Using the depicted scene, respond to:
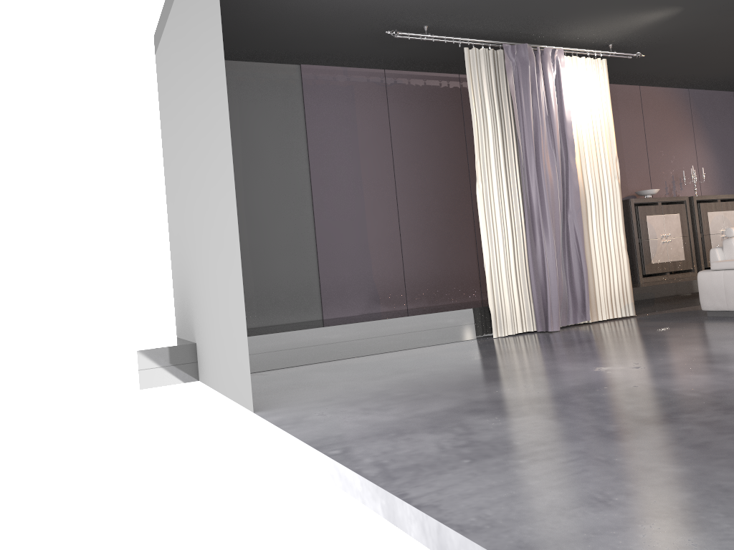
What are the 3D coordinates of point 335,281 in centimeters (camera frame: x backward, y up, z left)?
(-667, -39, 33)

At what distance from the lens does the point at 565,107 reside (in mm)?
6490

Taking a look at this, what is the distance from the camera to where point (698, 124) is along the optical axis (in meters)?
9.31

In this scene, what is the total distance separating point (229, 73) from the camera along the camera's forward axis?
640 cm

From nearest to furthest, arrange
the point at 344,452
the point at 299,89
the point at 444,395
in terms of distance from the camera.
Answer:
the point at 344,452
the point at 444,395
the point at 299,89

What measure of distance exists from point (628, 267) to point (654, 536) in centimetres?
575

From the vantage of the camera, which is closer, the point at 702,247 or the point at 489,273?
the point at 489,273

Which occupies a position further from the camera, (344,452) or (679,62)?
(679,62)

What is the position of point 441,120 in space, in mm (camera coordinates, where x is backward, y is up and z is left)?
(-7403, 1435, -865)

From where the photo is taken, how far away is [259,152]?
646 centimetres

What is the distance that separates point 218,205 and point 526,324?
351 cm

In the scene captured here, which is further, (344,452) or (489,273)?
(489,273)

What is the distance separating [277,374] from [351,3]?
3.12m

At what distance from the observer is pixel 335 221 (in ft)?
22.1

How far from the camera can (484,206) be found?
6.18m

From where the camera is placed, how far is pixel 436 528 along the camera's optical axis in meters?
1.78

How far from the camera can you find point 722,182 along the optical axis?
9.43 metres

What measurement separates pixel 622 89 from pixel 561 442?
24.5 feet

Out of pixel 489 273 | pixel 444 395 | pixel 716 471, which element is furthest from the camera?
pixel 489 273

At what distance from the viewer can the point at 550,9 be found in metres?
5.87

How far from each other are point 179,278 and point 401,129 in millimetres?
3035

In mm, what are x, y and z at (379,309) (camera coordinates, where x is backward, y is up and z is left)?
(-6857, -714, -135)

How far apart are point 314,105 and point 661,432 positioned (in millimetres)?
5116
